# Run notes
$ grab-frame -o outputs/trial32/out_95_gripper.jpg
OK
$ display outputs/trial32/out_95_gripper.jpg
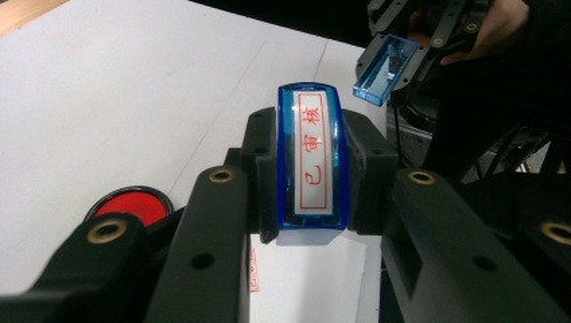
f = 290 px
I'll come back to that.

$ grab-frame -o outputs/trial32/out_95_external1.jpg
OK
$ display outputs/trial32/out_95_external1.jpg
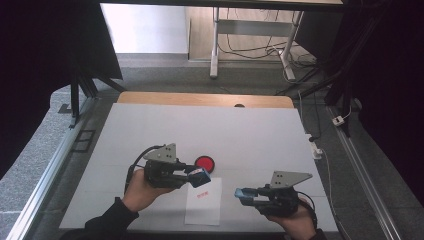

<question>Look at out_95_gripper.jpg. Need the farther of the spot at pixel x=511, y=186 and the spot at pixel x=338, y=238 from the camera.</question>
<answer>the spot at pixel x=511, y=186</answer>
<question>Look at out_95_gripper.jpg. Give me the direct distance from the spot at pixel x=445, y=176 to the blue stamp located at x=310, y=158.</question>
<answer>42.6 cm</answer>
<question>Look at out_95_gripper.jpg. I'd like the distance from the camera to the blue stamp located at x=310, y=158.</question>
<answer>9.6 cm</answer>
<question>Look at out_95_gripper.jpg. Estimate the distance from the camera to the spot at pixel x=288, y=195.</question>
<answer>9.5 cm</answer>
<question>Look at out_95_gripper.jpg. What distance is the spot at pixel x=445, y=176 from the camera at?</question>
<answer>44.7 cm</answer>
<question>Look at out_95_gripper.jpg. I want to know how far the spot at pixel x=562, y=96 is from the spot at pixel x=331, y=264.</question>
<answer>29.5 cm</answer>
